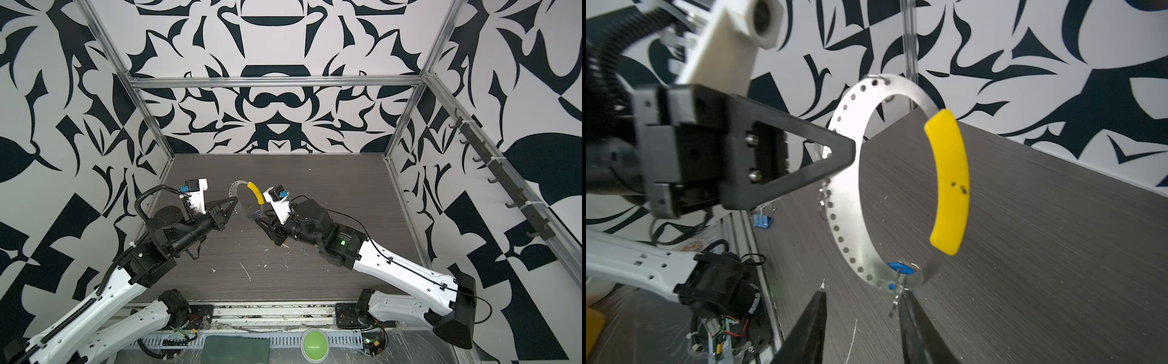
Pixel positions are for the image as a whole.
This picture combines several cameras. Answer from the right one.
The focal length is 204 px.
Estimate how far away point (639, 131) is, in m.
0.102
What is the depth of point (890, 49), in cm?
69.8
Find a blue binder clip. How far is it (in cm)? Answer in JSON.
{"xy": [763, 219], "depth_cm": 56.9}
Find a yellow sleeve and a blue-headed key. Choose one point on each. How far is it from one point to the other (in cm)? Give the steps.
Yellow sleeve: pixel (948, 182), depth ≈ 12.3 cm
Blue-headed key: pixel (899, 267), depth ≈ 13.9 cm
Offset across the image ≈ 6.0 cm
Depth offset = 13.9 − 12.3 = 1.6 cm
Total distance = √(offset across the image² + depth offset²) = √(6.0² + 1.6²) = 6.2 cm
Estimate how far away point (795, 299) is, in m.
0.417
